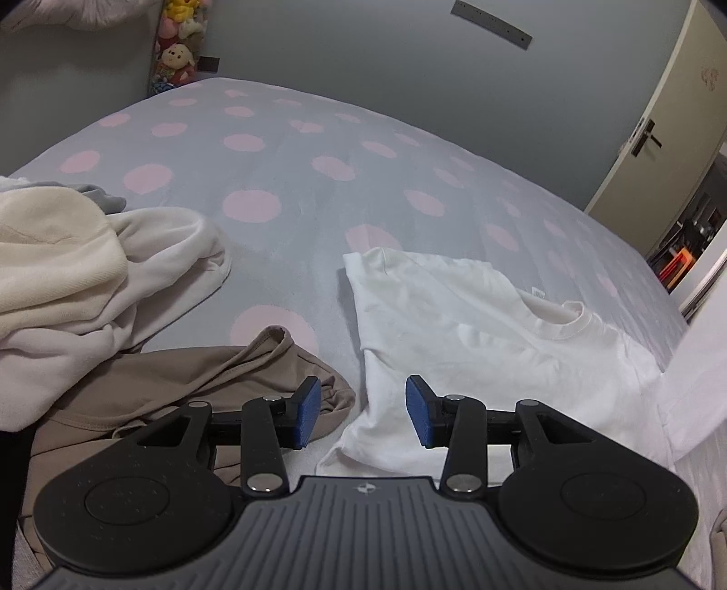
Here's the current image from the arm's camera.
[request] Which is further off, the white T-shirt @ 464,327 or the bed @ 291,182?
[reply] the bed
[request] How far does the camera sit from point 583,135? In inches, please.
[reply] 50.6in
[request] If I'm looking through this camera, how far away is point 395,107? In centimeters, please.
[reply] 138.1cm
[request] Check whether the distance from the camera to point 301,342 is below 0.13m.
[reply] no
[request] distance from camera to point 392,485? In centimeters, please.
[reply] 6.0cm
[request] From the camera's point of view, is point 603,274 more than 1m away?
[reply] no
